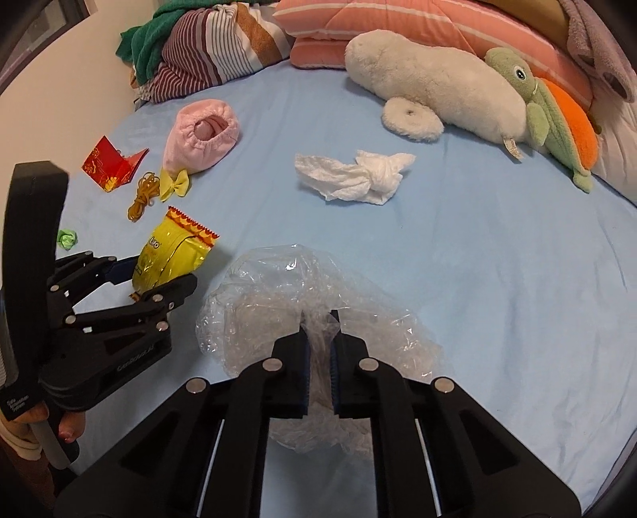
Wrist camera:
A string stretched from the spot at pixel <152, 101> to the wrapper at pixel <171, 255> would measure 71.0 cm.
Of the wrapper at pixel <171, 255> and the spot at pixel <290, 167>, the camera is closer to the wrapper at pixel <171, 255>.
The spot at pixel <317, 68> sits 39.9 cm from the camera.
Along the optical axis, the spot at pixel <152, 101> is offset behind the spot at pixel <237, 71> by 8.5 cm.
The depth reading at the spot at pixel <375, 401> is 6.6 cm.
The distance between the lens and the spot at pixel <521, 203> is 19.5 cm.
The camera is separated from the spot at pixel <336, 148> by 25.8 cm.
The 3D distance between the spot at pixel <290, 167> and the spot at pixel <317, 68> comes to 32.7 cm.
